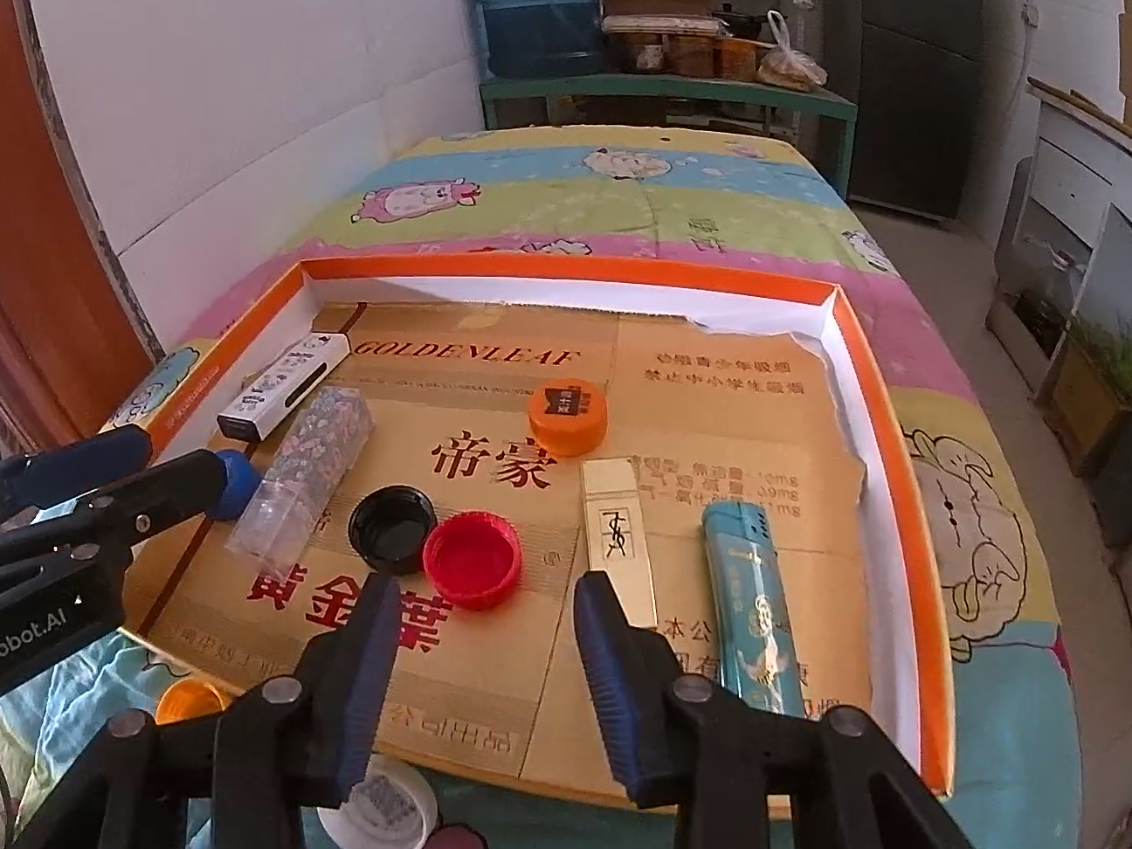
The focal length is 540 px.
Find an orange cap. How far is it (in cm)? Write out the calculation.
Location: (568, 417)
Opposite edges: (565, 379), (570, 458)
Size in the image = sqrt((570 - 565)^2 + (458 - 379)^2) = 79 px
Physical size: about 3.1 cm
Distance = focal length * physical size / size in the image = 540 * 3.1 / 79 = 21.2 cm
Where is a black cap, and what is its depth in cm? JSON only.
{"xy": [393, 526], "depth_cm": 18.9}
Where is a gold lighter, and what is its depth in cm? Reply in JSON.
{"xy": [617, 537], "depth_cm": 15.4}
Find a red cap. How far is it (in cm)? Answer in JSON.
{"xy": [473, 559], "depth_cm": 17.2}
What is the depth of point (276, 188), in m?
0.422
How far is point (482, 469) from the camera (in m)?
0.200
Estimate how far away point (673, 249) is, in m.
0.318
